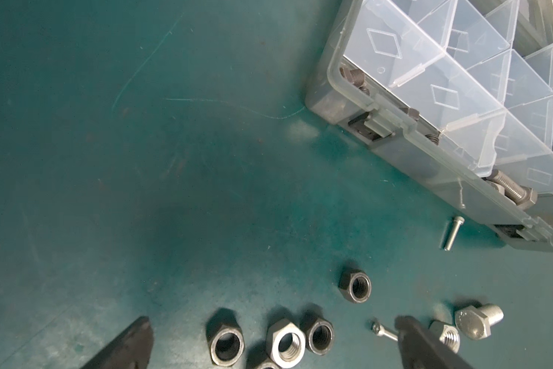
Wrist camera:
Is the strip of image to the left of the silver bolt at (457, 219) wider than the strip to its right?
Yes
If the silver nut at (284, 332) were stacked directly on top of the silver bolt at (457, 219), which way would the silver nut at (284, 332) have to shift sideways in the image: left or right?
Right
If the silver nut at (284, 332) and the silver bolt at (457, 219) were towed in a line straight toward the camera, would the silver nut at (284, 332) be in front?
Yes
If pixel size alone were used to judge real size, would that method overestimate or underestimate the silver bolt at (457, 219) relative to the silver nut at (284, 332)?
Underestimate
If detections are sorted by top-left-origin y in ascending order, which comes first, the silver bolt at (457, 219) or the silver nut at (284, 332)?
The silver bolt
